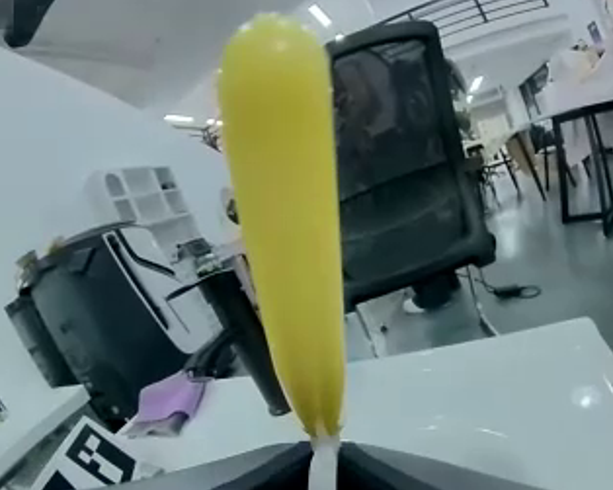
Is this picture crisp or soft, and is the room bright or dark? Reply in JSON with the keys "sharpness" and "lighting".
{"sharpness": "soft", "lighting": "bright"}

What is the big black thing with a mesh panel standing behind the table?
An office chair

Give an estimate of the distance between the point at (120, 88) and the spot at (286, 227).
259.4 inches

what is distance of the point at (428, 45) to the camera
22.1 inches

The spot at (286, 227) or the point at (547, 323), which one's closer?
The spot at (286, 227)

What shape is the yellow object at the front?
It is long and rounded at the top, tapering to a narrow end at the bottom.

